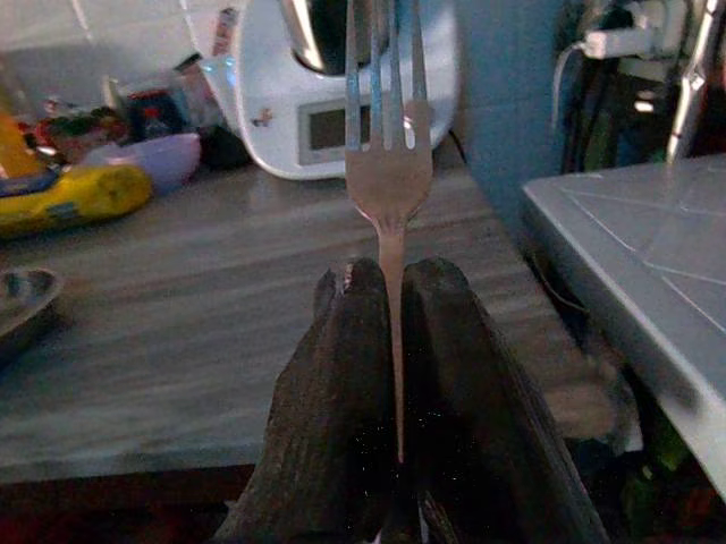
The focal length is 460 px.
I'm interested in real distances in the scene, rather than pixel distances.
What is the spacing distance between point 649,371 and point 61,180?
644 mm

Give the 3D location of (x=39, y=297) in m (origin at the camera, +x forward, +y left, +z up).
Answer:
(0.357, 0.254, -0.024)

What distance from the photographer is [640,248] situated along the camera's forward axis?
0.319 metres

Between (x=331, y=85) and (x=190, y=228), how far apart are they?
24.5 centimetres

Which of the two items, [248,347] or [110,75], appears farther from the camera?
[110,75]

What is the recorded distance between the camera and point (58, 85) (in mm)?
816

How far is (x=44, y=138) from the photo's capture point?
710 millimetres

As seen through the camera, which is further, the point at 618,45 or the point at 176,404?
the point at 618,45

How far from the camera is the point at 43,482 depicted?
0.755 feet

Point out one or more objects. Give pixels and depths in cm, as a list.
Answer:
- silver fork [387,146]: 11.9 cm

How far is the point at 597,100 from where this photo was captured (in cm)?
61.2

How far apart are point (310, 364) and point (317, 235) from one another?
36.3 centimetres

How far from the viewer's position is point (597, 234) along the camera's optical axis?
13.79 inches

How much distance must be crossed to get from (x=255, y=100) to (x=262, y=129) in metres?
0.046

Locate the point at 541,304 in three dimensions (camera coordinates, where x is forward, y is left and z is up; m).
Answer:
(0.270, -0.105, -0.022)

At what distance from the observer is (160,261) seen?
43.1 centimetres

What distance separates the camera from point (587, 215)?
383 millimetres

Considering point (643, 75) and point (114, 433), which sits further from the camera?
point (643, 75)
